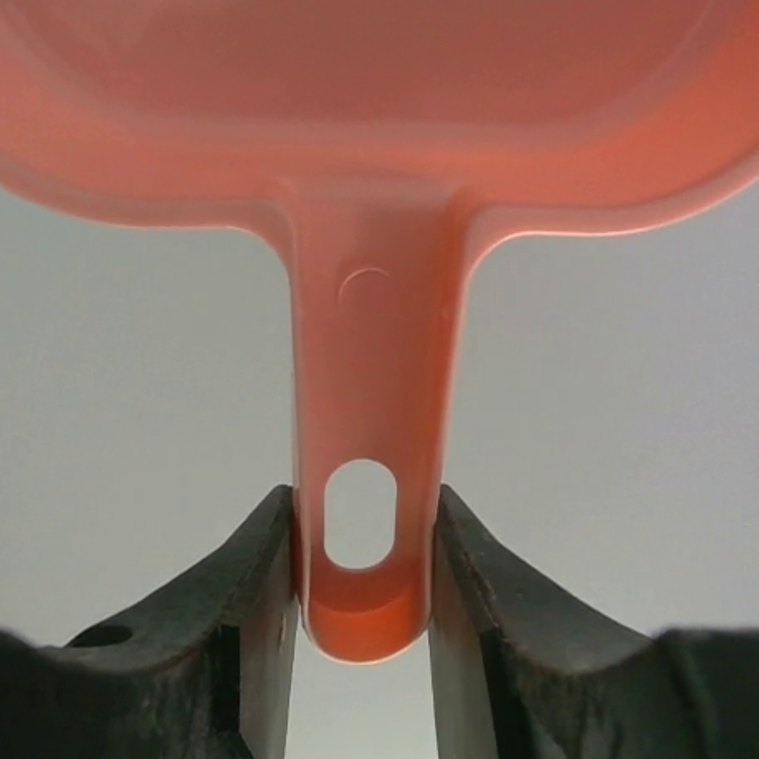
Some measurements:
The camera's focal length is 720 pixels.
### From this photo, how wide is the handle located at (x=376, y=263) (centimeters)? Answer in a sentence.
The true width of the handle located at (x=376, y=263) is 2 cm.

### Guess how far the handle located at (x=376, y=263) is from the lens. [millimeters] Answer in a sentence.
The camera sees the handle located at (x=376, y=263) at a depth of 101 mm.

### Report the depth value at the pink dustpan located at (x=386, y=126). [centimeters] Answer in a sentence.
The pink dustpan located at (x=386, y=126) has a depth from the camera of 11 cm.

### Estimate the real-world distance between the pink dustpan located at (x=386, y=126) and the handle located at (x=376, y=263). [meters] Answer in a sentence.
The distance separating the pink dustpan located at (x=386, y=126) and the handle located at (x=376, y=263) is roughly 0.02 m.

